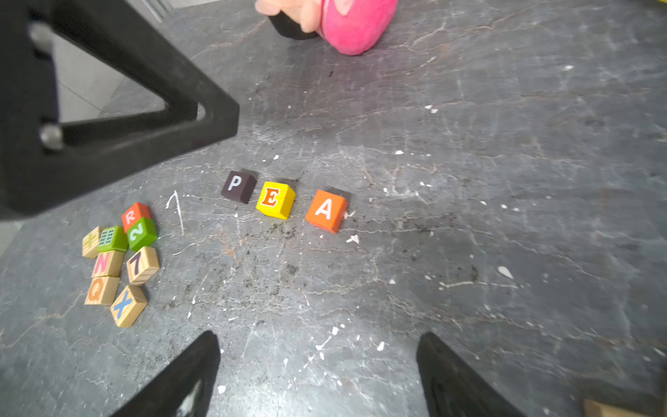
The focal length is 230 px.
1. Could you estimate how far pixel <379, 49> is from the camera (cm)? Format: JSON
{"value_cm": 28.0}
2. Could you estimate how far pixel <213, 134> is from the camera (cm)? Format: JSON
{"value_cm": 10.5}
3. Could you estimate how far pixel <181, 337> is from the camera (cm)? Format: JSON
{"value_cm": 23.6}
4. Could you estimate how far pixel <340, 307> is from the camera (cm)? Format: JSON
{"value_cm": 19.5}
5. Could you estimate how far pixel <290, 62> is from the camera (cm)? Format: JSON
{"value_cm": 32.8}
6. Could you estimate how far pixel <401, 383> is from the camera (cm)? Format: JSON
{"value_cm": 16.3}
